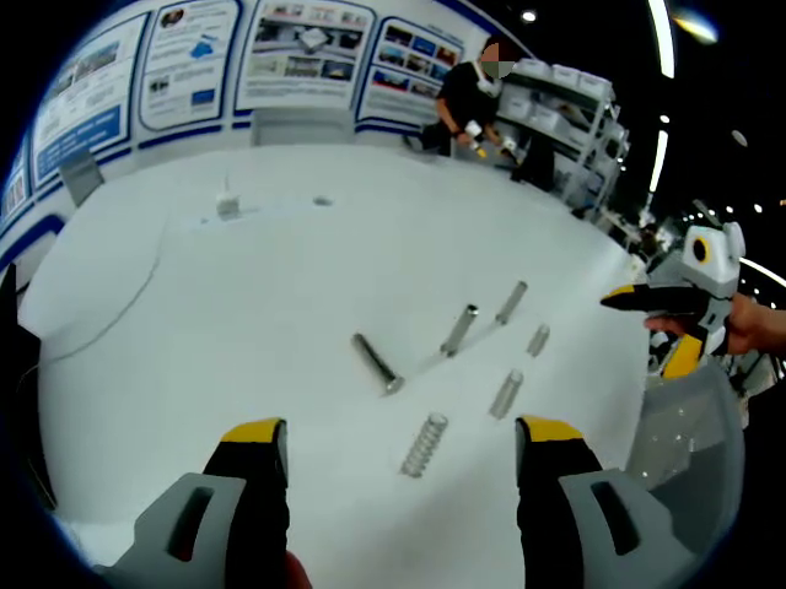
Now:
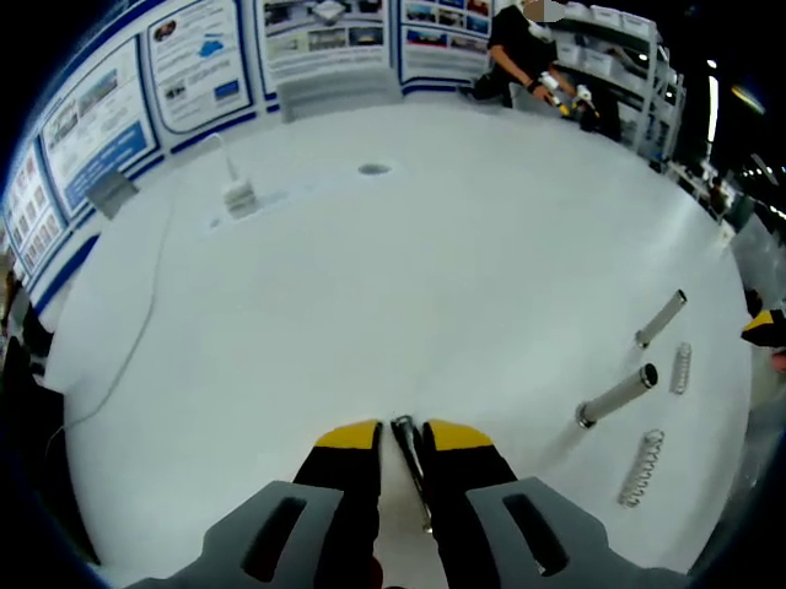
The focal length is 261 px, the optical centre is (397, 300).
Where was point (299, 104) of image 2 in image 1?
[266, 126]
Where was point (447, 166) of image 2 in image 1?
[378, 204]
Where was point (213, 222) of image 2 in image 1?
[202, 220]
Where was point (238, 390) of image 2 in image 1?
[233, 322]
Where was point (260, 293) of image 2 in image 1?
[247, 270]
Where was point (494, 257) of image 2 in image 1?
[398, 264]
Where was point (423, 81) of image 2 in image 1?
[376, 121]
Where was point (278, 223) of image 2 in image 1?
[256, 229]
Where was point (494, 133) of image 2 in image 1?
[424, 179]
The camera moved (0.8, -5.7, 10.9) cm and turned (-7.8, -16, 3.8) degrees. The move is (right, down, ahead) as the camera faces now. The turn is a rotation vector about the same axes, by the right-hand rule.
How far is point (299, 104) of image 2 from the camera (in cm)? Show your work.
Match in image 1: (266, 126)
Lens distortion: too large to triangulate
Estimated depth ≈ 61.4 cm
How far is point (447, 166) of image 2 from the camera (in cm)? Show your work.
Match in image 1: (378, 204)
Lens distortion: too large to triangulate
Estimated depth ≈ 31.8 cm
